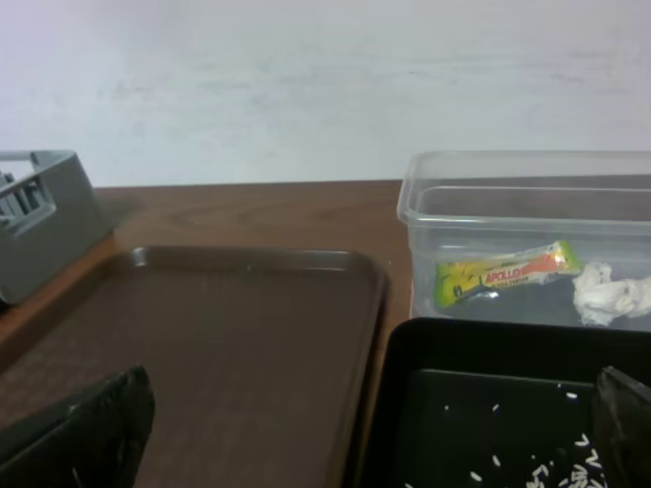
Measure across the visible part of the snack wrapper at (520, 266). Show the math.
True size ≈ 11.2 cm
Edge pixels: (435, 287), (573, 254)
Apparent size = √((573 − 435)² + (287 − 254)²) = 142 px
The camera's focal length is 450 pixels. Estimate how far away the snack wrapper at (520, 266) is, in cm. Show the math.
Depth = focal length × true size ÷ apparent size = 450 × 11.2 ÷ 142 = 35.5 cm
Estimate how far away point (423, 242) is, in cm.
31.0
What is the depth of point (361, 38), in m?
0.529
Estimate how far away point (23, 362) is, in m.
0.354
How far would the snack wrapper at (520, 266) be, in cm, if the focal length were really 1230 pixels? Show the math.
Depth = focal length × true size ÷ apparent size = 1230 × 11.2 ÷ 142 = 97.0 cm
